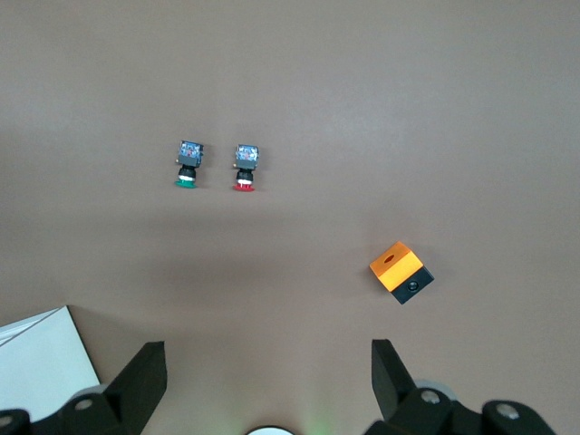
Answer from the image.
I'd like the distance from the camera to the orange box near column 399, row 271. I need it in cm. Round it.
58 cm
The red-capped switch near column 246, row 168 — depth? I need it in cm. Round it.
61 cm
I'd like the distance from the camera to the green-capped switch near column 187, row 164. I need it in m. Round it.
0.61 m
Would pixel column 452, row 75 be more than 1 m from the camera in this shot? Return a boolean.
false
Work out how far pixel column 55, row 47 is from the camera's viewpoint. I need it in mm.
600 mm
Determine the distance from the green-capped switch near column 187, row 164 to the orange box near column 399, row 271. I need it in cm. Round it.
40 cm
